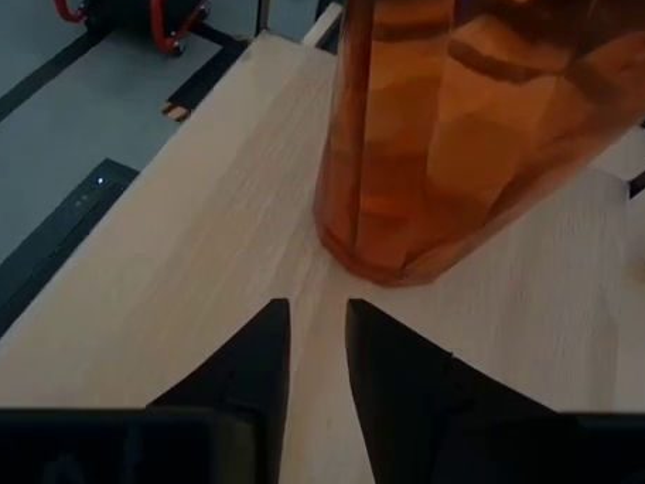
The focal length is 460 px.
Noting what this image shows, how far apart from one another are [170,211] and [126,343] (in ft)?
0.171

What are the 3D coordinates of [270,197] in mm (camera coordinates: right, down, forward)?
(-21, -18, 182)

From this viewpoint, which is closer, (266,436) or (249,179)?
(266,436)

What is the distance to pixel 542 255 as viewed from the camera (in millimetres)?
196

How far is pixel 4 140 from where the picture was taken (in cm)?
131.8

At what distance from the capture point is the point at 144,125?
145.2 cm

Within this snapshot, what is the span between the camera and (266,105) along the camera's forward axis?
20.7cm

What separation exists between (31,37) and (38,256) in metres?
1.318

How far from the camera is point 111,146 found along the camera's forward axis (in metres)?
1.388

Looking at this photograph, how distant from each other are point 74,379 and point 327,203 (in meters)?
0.098

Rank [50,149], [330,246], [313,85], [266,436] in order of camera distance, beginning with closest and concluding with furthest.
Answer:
1. [266,436]
2. [330,246]
3. [313,85]
4. [50,149]

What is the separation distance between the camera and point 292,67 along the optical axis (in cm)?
22.2

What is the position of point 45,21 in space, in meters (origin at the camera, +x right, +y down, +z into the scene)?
(-1.015, -0.809, 1.593)

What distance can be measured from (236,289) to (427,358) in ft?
0.318

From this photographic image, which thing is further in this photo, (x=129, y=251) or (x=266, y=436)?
(x=129, y=251)

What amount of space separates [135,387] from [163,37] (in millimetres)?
1572

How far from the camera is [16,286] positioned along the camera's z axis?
620 mm

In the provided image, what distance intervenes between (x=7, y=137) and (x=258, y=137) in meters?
1.493

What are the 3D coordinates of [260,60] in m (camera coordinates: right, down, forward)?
(-0.030, -0.088, 0.221)

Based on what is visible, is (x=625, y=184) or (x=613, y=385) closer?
(x=613, y=385)

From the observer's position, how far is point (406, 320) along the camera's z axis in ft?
0.551

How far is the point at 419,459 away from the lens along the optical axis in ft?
0.222

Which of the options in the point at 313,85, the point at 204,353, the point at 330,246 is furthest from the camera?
the point at 313,85
